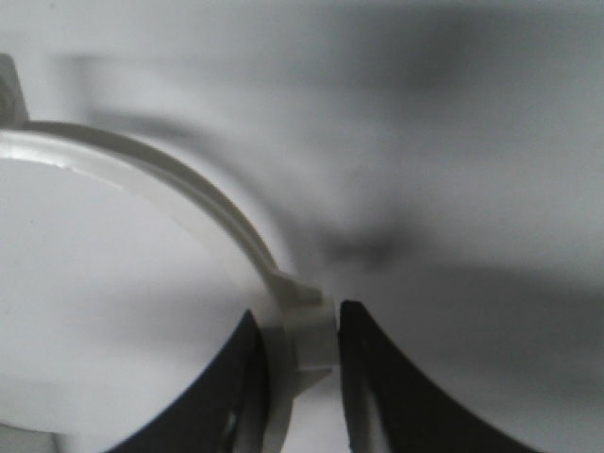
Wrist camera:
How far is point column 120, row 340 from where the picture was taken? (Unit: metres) 0.149 metres
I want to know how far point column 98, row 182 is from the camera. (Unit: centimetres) 13.3 centimetres
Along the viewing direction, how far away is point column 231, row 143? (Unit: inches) 5.2 inches
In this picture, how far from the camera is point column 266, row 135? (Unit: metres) 0.130 metres
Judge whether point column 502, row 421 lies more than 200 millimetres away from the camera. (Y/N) N
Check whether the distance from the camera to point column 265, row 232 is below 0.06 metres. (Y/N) N
